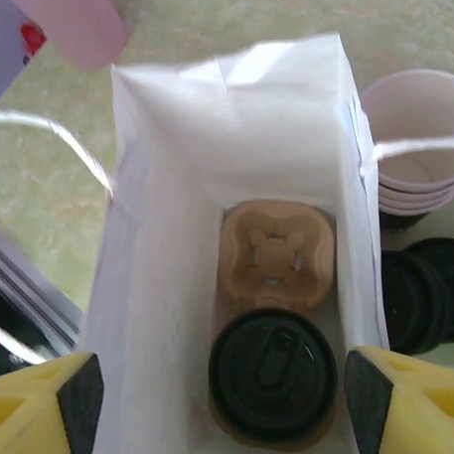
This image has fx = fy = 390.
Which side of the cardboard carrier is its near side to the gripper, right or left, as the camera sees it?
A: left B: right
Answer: A
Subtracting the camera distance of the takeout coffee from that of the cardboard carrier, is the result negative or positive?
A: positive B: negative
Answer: A
